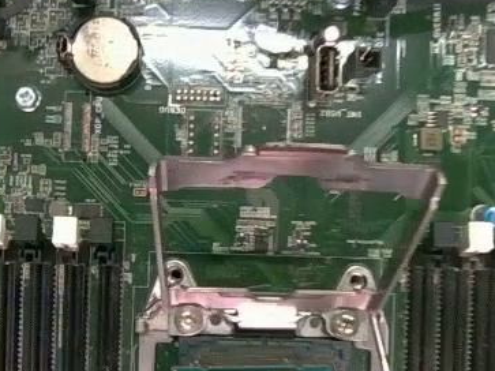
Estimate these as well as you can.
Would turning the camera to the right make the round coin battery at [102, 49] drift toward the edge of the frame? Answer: yes
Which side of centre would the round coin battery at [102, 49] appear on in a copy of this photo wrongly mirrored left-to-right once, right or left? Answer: right
